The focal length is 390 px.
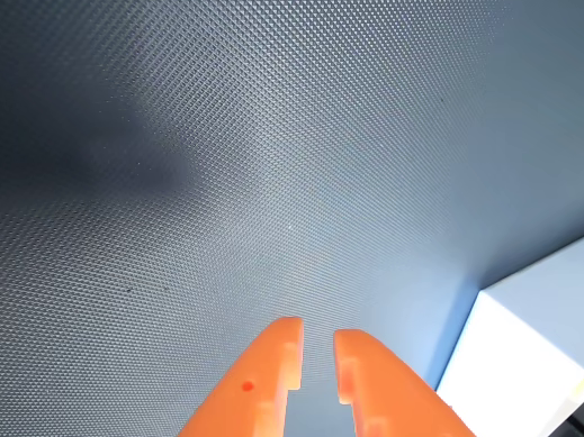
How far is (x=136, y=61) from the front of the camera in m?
0.11

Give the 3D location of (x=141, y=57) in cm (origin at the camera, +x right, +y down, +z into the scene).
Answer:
(-4.3, -4.6, 11.4)

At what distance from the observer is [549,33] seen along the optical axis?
199mm

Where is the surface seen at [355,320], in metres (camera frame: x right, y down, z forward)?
(0.042, 0.068, 0.258)

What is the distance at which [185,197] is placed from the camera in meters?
0.14

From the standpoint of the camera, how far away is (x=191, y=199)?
146mm

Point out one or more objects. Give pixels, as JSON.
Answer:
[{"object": "box", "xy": [531, 364]}]

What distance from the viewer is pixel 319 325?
0.24m

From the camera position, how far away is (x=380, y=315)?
0.896 feet

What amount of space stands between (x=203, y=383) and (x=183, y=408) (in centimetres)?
1.9

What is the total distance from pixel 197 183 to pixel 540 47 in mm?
191

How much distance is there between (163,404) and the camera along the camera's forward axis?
0.665ft

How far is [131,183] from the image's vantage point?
0.432ft
